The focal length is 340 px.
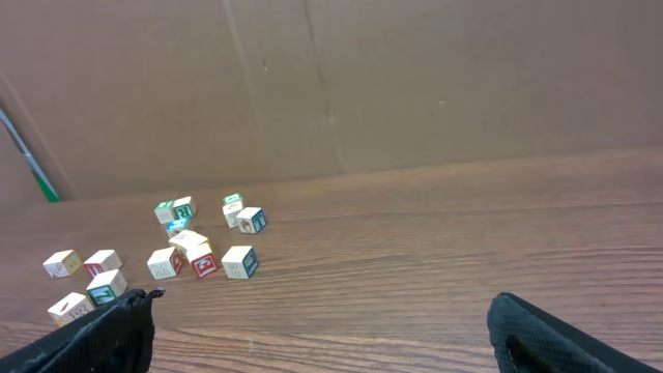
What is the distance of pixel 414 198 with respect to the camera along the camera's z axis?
1.683ft

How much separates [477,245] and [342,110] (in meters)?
0.330

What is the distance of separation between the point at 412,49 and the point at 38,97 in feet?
2.796

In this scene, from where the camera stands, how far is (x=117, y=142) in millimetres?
780

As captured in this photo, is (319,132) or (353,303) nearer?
(353,303)

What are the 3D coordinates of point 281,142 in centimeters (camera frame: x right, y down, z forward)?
(-9.3, -8.4, 66.3)

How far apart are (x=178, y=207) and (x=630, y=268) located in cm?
62.7

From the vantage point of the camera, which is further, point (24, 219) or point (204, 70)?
point (24, 219)

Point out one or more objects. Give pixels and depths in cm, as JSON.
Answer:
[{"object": "plain brown cardboard wall", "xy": [414, 93], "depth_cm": 56.1}]

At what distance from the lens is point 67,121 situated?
0.793 meters

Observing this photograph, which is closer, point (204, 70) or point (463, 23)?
point (463, 23)

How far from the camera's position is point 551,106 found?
522mm

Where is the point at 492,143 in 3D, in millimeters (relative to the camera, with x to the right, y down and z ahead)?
(278, -71, 568)

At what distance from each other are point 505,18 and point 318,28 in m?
0.281

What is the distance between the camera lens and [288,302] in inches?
14.55

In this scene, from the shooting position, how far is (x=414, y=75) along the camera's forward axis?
1.798 feet

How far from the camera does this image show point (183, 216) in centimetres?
61.3

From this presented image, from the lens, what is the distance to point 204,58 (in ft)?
2.047
